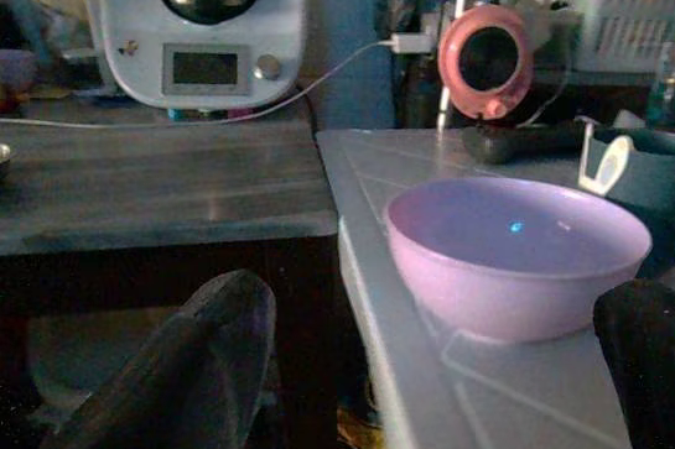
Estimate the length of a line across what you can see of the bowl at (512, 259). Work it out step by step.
Real size ≈ 11.1 cm
Edges: (394, 259), (642, 259)
Size in pixels = 642 - 394 = 248 px
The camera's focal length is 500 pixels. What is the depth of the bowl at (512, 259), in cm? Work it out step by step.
Depth = focal length × real size / size in pixels = 500 × 11.1 / 248 = 22.4 cm
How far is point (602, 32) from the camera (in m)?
0.703
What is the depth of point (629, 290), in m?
0.093
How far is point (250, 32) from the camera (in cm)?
70.4
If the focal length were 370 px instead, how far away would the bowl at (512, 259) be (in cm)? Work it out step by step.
Depth = focal length × real size / size in pixels = 370 × 11.1 / 248 = 16.6 cm
